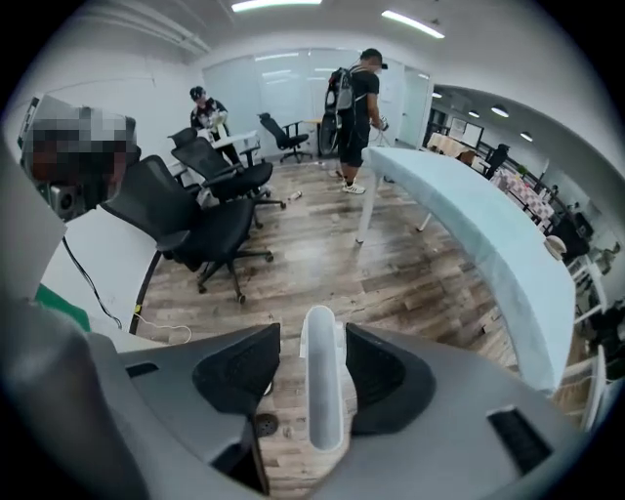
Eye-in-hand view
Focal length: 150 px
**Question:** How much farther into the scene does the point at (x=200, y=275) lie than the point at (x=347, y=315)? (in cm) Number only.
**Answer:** 23.0

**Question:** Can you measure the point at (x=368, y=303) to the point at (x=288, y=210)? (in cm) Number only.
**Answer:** 121.4

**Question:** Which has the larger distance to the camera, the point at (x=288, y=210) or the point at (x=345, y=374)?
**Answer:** point at (x=288, y=210)

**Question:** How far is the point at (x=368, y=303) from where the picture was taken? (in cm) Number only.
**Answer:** 91.6

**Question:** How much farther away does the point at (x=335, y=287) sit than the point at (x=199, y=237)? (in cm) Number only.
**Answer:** 26.0

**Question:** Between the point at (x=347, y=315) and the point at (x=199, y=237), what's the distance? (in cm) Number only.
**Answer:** 101.4

